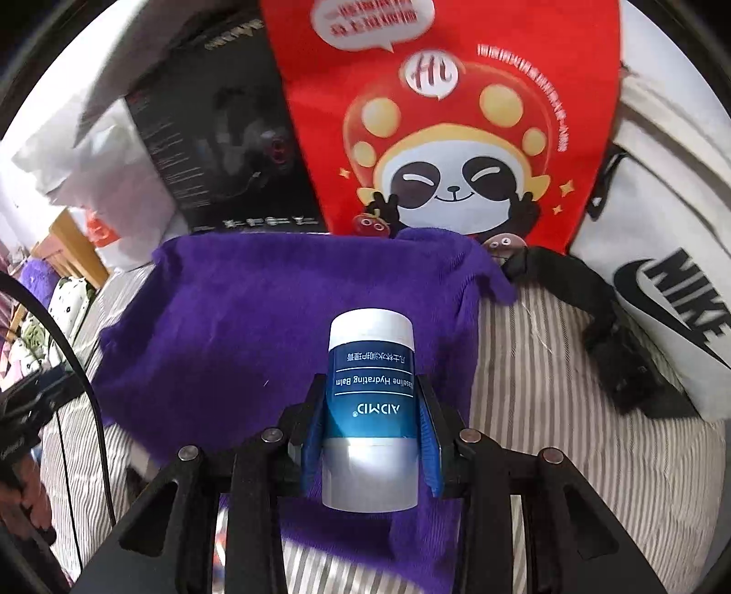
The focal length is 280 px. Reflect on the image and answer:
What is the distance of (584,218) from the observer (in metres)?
0.175

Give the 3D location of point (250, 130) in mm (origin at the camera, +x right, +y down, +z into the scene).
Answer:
(-105, -156, 191)

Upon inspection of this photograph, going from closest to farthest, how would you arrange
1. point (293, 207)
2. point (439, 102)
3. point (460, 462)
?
point (460, 462) < point (439, 102) < point (293, 207)

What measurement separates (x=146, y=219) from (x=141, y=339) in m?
0.162

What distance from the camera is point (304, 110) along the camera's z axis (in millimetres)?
161

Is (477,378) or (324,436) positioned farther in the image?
(477,378)

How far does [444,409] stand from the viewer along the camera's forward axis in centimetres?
9.2

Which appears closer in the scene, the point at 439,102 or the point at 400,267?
the point at 439,102

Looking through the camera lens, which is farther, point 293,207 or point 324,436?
point 293,207

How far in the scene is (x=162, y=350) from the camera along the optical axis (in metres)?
0.221

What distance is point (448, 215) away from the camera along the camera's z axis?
0.203m

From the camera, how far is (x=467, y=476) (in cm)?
6.5

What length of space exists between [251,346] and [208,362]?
4.5cm

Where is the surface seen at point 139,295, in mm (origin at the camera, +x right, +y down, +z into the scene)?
(-256, -16, 231)

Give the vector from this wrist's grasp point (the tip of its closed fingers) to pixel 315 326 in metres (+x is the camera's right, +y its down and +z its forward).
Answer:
(-0.044, -0.025, 0.083)

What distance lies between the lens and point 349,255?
218 millimetres

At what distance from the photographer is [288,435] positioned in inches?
3.07

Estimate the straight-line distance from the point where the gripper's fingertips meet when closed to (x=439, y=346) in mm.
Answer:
75

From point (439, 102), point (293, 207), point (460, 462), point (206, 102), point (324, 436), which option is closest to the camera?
point (460, 462)

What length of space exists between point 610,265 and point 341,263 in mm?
227

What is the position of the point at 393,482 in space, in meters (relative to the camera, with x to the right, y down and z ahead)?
(0.007, 0.057, 0.080)

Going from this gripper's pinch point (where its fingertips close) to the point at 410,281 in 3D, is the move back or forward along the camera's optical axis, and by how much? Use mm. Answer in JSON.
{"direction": "forward", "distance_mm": 79}

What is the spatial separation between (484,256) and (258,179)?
0.215 m

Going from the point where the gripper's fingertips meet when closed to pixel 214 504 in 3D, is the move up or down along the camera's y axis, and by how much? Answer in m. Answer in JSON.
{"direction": "down", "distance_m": 0.021}

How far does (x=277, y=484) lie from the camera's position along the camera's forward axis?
0.063 m

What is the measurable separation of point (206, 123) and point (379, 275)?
218 mm
